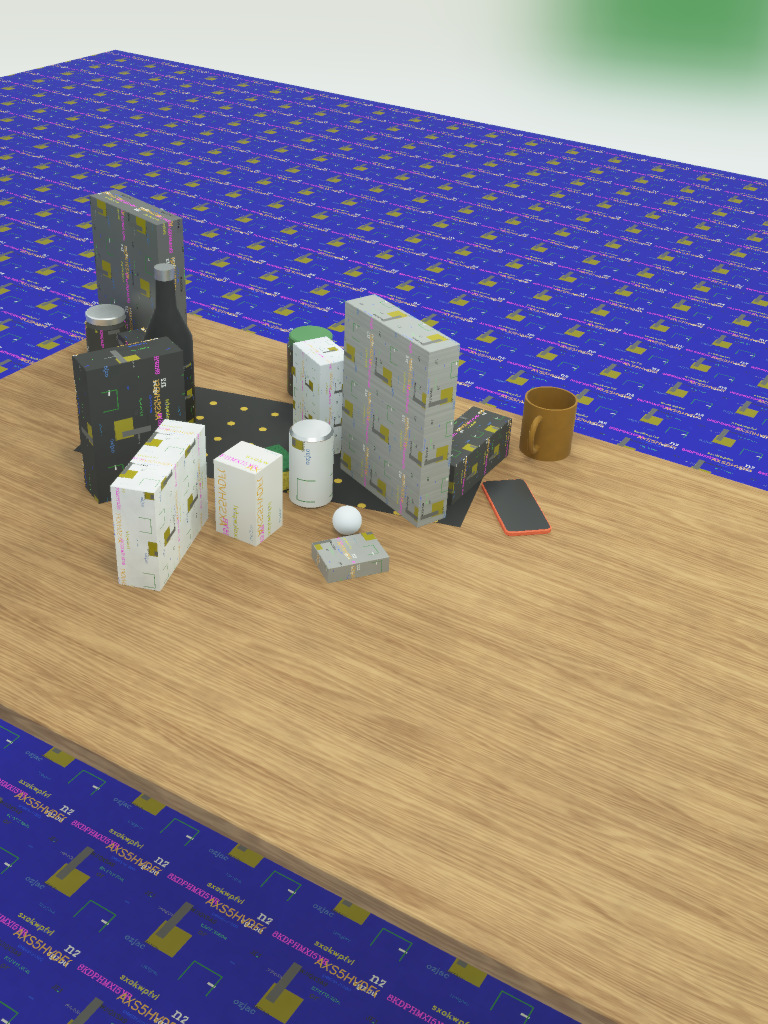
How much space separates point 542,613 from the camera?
1.657 metres

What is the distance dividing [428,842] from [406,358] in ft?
2.298

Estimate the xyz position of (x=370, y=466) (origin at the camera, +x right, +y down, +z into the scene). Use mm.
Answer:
(-21, -70, 1879)

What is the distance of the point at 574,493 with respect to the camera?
75.82 inches

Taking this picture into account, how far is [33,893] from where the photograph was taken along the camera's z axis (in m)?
2.141

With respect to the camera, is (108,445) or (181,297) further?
(181,297)

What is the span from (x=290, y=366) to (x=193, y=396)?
232 mm

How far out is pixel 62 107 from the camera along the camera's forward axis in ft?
21.201

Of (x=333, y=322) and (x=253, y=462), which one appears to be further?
(x=333, y=322)

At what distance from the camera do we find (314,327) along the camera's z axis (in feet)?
7.022

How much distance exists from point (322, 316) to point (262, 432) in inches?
91.55

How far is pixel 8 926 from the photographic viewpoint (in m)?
2.080

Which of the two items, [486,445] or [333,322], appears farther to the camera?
[333,322]

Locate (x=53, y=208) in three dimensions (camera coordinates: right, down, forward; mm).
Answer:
(-1382, -1269, 5128)

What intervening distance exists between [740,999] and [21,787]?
157.9 centimetres

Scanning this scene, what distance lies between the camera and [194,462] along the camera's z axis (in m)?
1.716

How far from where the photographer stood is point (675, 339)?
427.2cm

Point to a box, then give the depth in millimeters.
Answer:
(318, 384), 1915 millimeters
